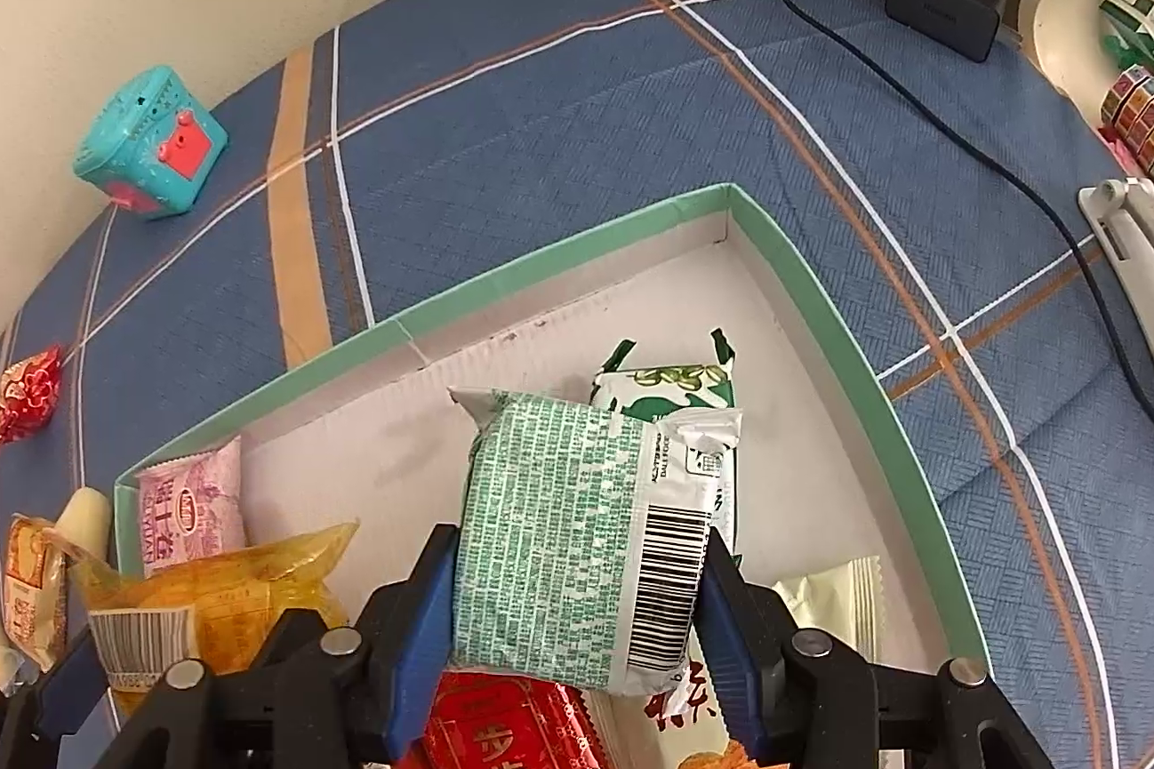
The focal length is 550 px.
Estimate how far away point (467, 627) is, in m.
0.103
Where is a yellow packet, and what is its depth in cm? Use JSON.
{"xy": [215, 607], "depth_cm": 11.0}
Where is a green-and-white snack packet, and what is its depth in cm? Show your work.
Location: (586, 519)
Edges: (461, 535), (704, 553)
Apparent size = sqrt((704 - 461)^2 + (553 - 535)^2) = 244 px
True size: about 4.9 cm
Distance = focal length * true size / apparent size = 550 * 4.9 / 244 = 11.0 cm
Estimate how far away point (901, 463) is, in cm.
13.0
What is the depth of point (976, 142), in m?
0.178
